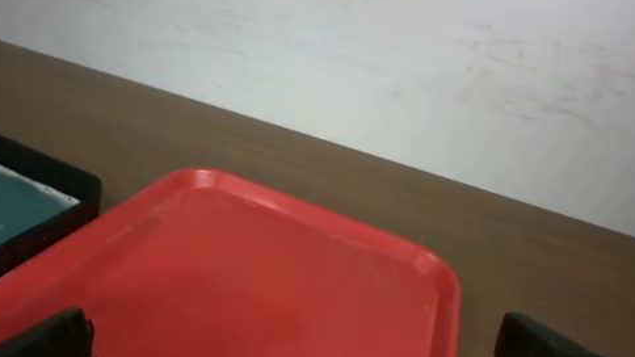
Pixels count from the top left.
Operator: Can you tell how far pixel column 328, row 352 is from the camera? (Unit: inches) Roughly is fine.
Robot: 12 in
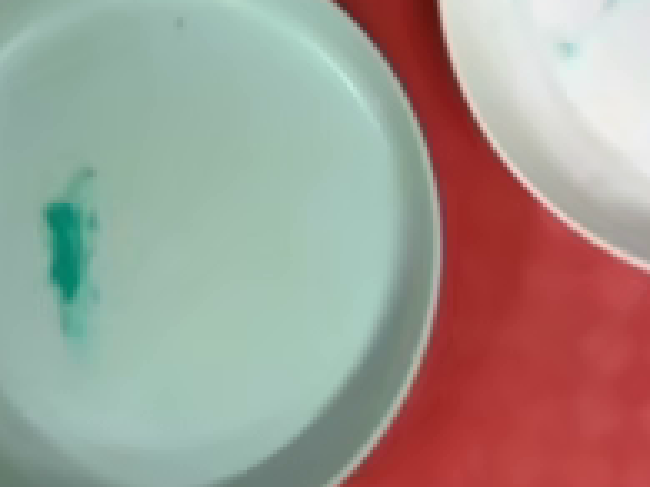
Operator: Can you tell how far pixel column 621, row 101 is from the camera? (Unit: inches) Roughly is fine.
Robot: 13 in
